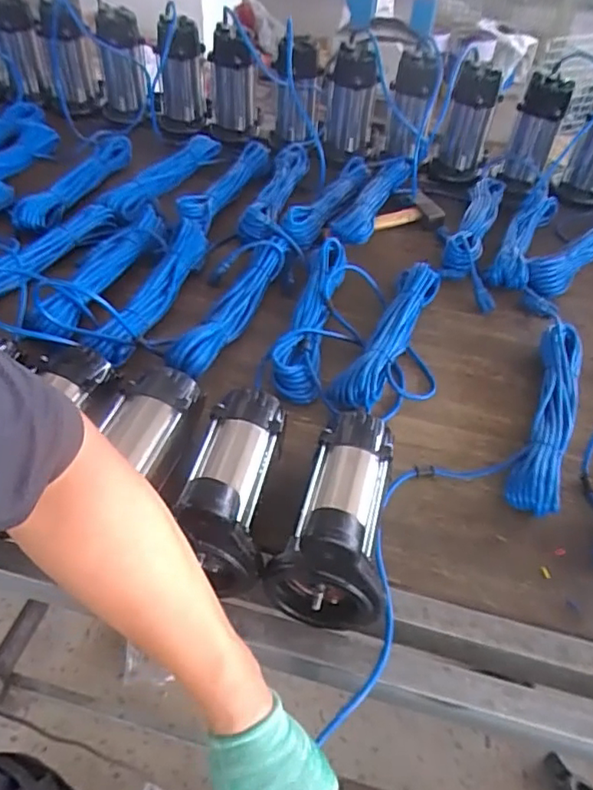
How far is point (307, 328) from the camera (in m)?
0.89
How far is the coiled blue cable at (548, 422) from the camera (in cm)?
79.0
